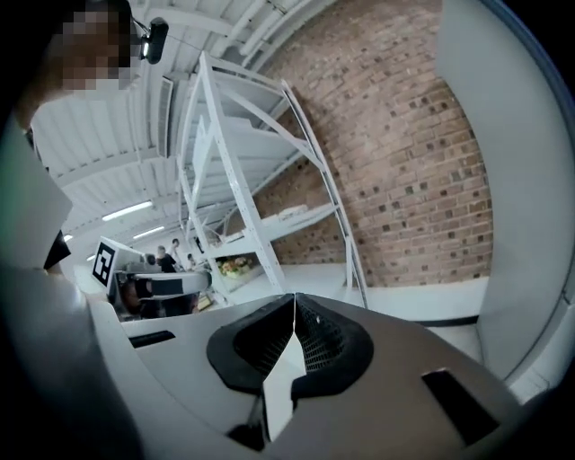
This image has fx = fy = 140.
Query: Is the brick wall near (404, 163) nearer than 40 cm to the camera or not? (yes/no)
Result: No.
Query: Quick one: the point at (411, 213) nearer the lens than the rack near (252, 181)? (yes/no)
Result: Yes.
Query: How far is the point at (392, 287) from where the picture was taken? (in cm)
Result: 78.2
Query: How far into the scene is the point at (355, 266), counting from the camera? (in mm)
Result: 838
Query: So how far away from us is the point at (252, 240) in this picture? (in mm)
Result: 395
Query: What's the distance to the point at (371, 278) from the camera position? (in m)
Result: 0.872
